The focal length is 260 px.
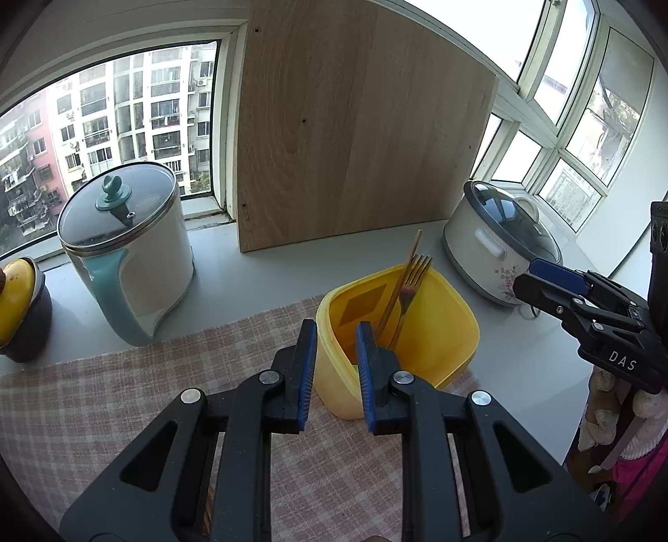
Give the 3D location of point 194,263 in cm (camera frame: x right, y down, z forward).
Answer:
(-21.7, 0.0, 35.5)

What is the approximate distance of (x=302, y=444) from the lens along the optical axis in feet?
0.750

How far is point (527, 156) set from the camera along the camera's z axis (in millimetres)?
1009

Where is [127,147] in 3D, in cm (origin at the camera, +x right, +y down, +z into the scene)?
(-34.0, -19.0, 28.6)

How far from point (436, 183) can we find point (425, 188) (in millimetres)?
36

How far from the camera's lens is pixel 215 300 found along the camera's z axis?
0.327 metres

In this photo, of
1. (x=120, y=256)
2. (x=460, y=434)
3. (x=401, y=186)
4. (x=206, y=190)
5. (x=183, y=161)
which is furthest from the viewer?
(x=401, y=186)

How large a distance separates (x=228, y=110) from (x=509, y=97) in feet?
2.454

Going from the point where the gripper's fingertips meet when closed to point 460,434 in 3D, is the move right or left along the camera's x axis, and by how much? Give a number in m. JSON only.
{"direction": "right", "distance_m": 0.042}

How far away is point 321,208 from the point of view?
420mm

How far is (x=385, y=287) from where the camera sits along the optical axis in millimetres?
258

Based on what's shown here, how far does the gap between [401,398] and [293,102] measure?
335 millimetres

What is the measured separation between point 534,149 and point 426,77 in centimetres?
119.3

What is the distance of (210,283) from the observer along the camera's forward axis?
342 mm

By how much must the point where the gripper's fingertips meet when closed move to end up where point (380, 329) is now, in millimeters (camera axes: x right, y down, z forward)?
(48, 35, 130)

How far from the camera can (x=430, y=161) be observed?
46.9cm

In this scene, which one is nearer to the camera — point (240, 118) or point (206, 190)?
point (240, 118)

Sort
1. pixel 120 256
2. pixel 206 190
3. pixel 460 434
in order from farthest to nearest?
pixel 206 190
pixel 120 256
pixel 460 434

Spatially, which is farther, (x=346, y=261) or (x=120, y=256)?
(x=346, y=261)

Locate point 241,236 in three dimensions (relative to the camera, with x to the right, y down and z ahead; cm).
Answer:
(-14.4, -4.1, 37.5)

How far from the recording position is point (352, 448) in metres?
0.236

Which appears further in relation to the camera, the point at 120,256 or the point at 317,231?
the point at 317,231

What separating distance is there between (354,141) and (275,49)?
189 mm

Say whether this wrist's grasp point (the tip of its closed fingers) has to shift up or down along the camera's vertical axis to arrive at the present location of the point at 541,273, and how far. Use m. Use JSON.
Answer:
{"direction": "up", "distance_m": 0.027}

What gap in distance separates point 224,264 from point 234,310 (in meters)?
0.086

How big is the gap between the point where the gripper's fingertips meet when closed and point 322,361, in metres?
0.101

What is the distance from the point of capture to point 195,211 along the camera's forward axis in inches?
16.13
